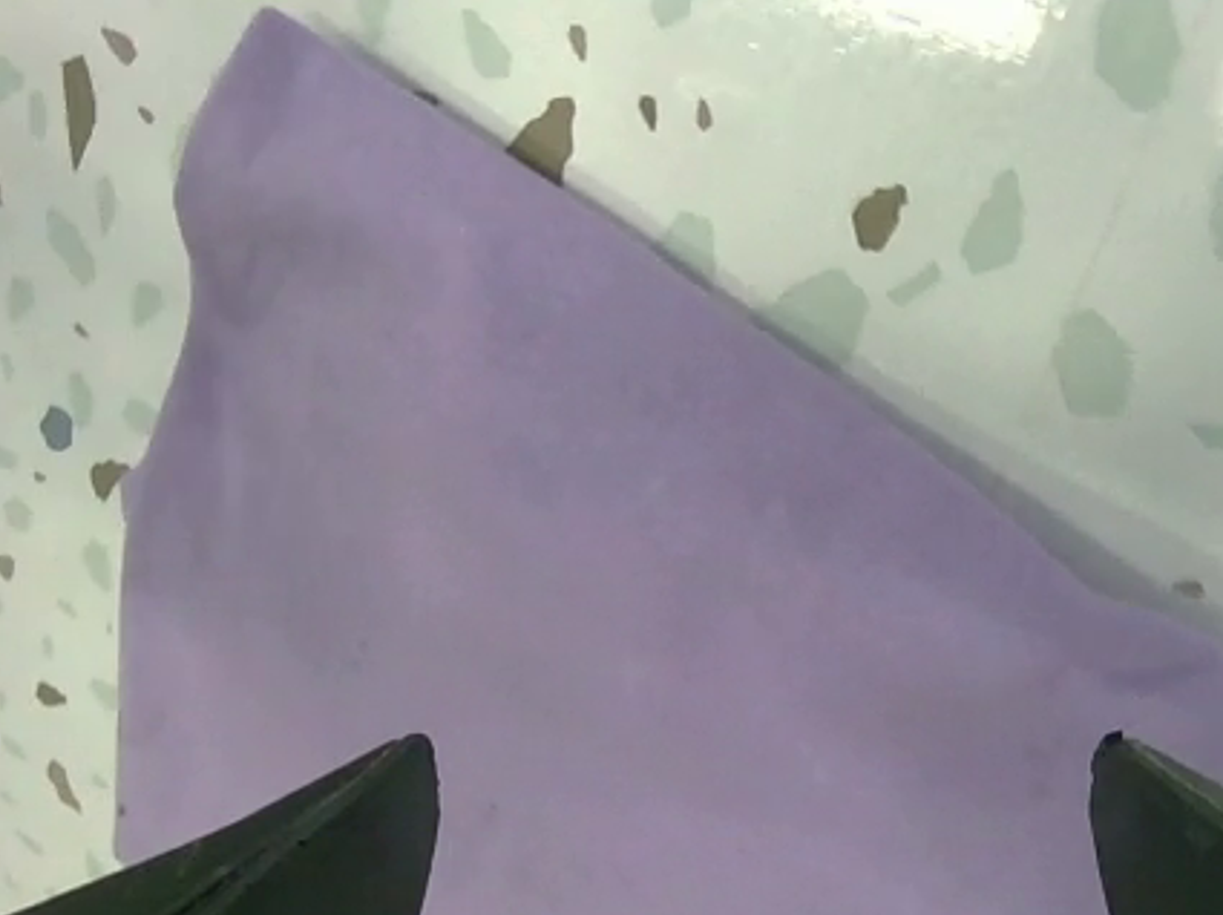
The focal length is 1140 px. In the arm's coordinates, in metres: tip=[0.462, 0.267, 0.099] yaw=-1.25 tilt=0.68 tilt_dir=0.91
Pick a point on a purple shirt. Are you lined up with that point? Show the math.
Purple shirt: pixel (666, 697)
Spot straight below the gripper: (925, 606)
Offset right in the image ≈ -0.057 m
Offset up in the image ≈ -0.029 m
Image right, in the arm's axes = (cos(yaw), sin(yaw)) = (cos(-1.25), sin(-1.25)) = (0.315, -0.949)
Image up, in the arm's axes = (-sin(yaw), cos(yaw)) = (0.949, 0.315)
Move = offset right × image right + offset up × image up = -0.057 × (0.315, -0.949) + (-0.029) × (0.949, 0.315) = (-0.045, 0.045) m
New position = tip + move = (0.462, 0.267) + (-0.045, 0.045) = (0.417, 0.312) m
Length of the move = √((-0.045)² + 0.045²) = 0.064 m
Lined up (within 0.02 m)? 0.064 ≥ 0.02, so no
